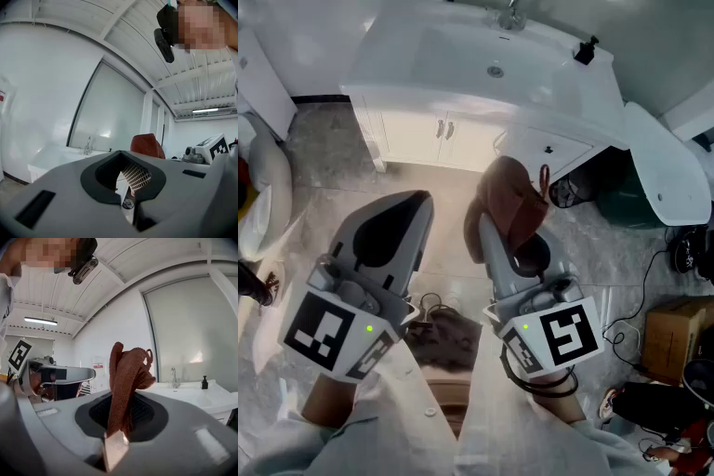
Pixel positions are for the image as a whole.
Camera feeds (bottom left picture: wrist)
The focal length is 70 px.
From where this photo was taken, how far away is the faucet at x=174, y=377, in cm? It's 67.8 cm away.
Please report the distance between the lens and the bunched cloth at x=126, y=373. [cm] Looks like 8.1 cm.
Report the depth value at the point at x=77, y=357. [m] Estimated at 3.007 m.
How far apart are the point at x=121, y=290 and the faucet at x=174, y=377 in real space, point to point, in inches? It comes to 76.2 in.
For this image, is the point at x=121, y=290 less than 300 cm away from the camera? yes
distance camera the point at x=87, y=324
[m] Around 2.541 m.
